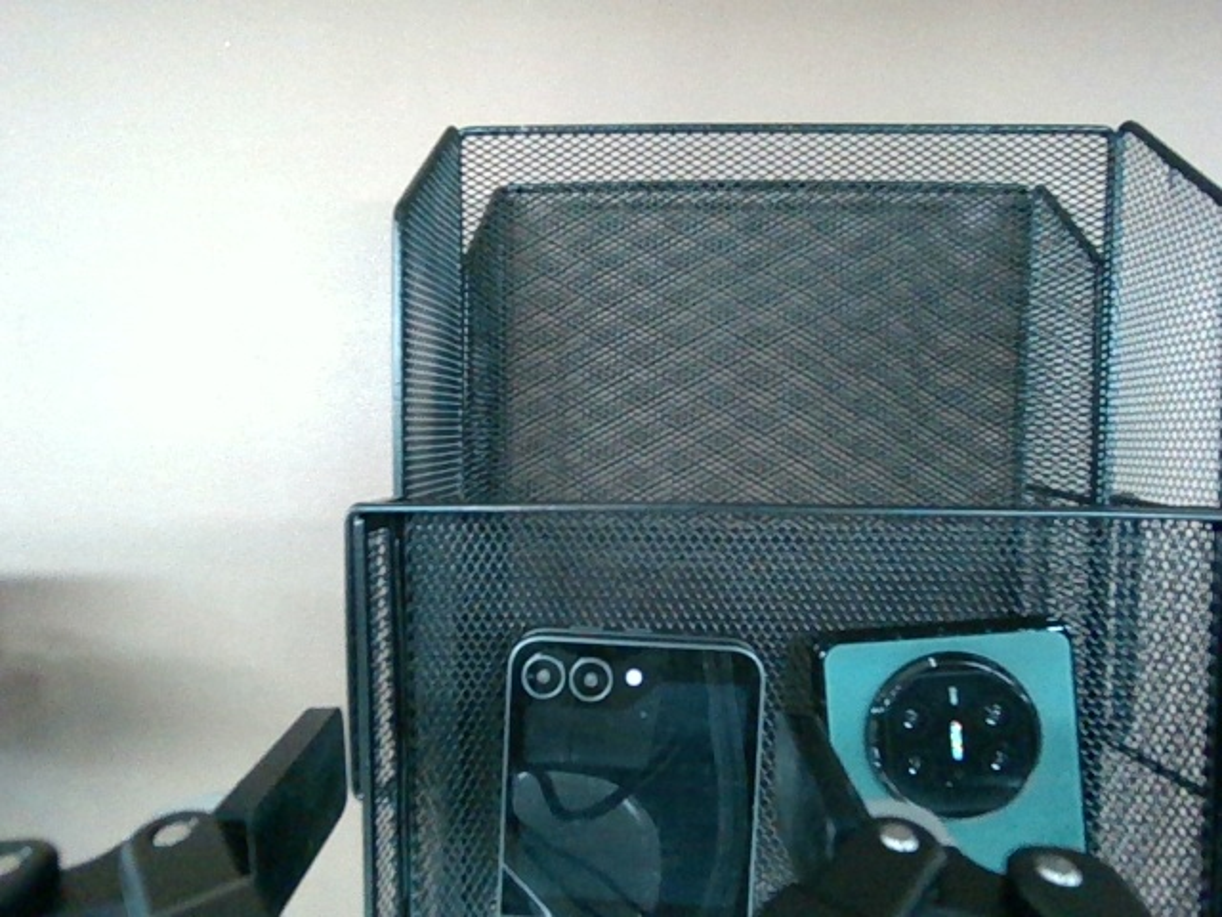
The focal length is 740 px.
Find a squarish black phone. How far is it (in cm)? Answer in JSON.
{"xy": [631, 774], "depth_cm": 21.0}
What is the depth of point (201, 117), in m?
0.352
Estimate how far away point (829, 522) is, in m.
0.229
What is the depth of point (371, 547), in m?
0.200
